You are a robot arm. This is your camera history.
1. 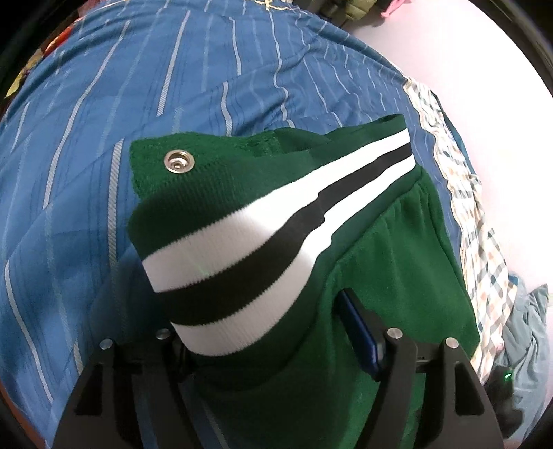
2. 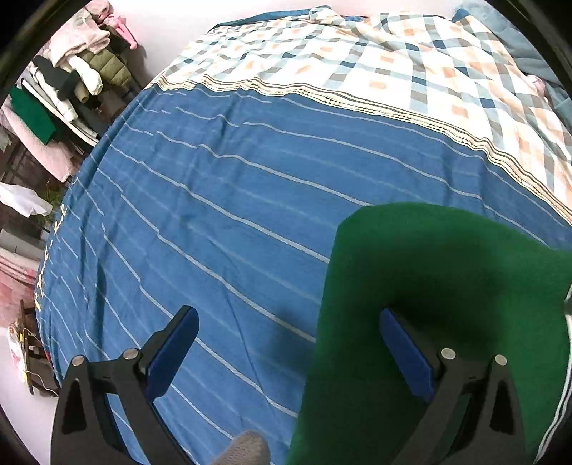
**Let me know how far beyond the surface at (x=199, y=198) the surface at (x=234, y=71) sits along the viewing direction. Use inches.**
4.3

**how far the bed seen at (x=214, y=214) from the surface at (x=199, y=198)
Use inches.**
1.3

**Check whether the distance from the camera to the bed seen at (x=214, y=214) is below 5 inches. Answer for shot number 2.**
no

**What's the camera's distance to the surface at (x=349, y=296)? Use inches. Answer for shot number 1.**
4.1

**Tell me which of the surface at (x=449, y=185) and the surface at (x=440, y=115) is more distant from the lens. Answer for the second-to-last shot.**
surface at (x=440, y=115)

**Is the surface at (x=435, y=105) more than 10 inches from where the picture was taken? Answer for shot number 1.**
yes

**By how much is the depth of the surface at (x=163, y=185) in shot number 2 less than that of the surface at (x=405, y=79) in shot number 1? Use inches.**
5.9

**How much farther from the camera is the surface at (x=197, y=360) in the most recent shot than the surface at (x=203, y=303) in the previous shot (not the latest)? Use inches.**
4.3

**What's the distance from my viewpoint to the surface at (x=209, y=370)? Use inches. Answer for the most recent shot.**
6.5

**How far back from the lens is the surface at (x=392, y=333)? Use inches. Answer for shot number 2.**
3.5

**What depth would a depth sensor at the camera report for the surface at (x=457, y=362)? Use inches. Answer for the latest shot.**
2.1

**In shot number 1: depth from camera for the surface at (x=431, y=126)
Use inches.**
16.5

